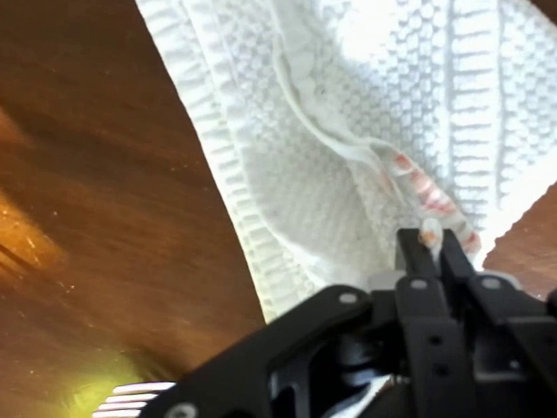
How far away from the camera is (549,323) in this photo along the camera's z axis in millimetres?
98

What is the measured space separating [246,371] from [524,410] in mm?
50

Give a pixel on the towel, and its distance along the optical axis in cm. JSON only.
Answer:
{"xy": [319, 183], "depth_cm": 18.3}

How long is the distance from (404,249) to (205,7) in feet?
0.331

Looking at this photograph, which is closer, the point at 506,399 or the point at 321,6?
the point at 506,399

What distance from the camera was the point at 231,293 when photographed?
225 mm

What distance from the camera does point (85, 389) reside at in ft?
0.817

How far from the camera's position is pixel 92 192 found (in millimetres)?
204

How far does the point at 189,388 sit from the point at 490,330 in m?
0.064

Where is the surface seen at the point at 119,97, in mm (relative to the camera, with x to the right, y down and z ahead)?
(-56, -40, 188)

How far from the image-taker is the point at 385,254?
17.7 cm

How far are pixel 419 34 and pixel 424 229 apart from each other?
2.46 inches

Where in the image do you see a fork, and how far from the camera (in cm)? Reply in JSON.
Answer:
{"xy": [130, 397], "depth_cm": 24.4}

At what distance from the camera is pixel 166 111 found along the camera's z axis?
0.621 feet

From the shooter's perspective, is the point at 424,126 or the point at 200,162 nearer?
the point at 424,126

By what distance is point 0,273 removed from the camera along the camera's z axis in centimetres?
22.1

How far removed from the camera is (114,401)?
9.74 inches

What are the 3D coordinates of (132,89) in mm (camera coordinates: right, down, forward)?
(-51, -42, 186)

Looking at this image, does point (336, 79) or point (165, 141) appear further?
point (165, 141)
